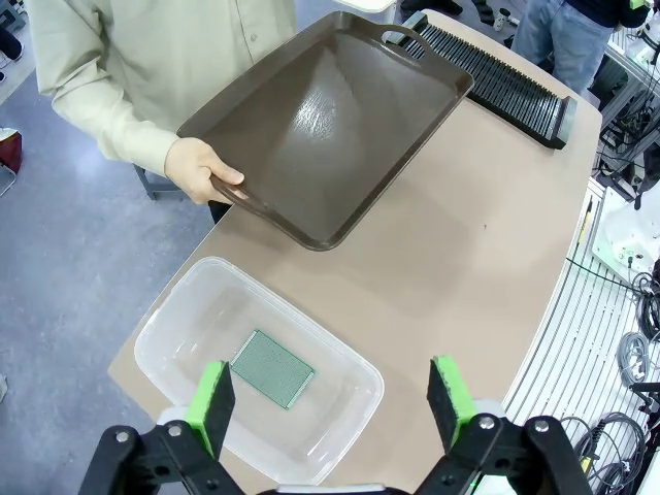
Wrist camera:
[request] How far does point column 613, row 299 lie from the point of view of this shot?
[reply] 76.6 cm.
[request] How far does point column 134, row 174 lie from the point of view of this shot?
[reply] 164.2 cm.
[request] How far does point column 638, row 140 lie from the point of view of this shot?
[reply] 146.4 cm.
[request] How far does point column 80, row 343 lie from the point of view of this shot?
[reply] 137.4 cm.
